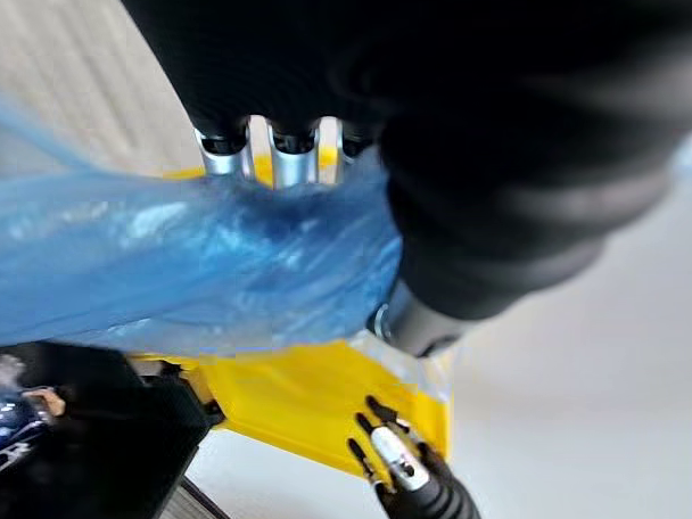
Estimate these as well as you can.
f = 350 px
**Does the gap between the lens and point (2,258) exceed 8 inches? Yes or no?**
No

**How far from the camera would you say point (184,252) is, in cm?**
The distance between the lens and point (184,252) is 11.7 centimeters.

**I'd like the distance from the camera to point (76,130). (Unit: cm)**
Measured from the camera, point (76,130) is 69.0 centimeters away.

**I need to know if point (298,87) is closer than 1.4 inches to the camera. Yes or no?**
No

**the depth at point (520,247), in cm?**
Point (520,247) is at a depth of 6.6 centimeters.

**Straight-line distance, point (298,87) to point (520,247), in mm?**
As the crow flies, point (298,87) to point (520,247) is 55 millimeters.

